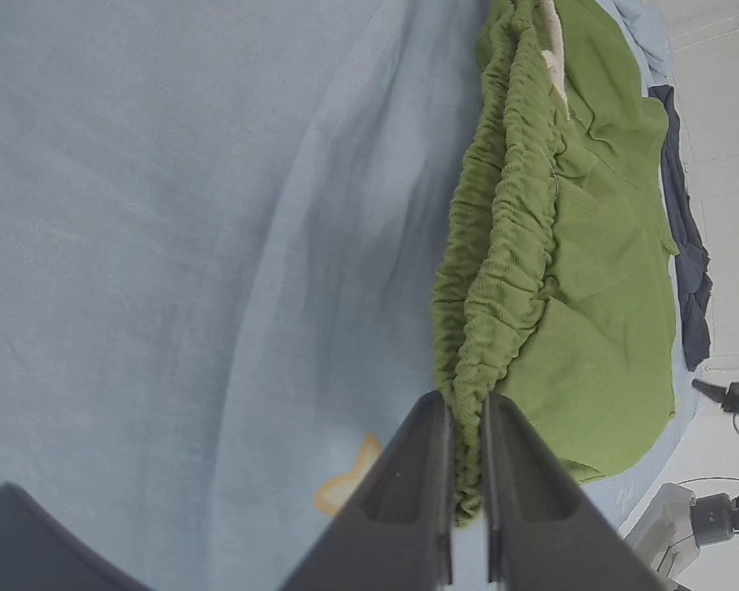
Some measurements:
the spot at (165, 200) camera depth: 0.075 meters
depth order the spot at (357, 113) vs the spot at (708, 73) - farther: The spot at (708, 73)
the spot at (317, 379) distance from viewpoint: 0.096 meters
estimated depth of the spot at (268, 346): 0.089 meters
the spot at (361, 376) to the spot at (357, 113) straight line: 0.083 meters
the spot at (361, 376) range from camera: 0.104 meters
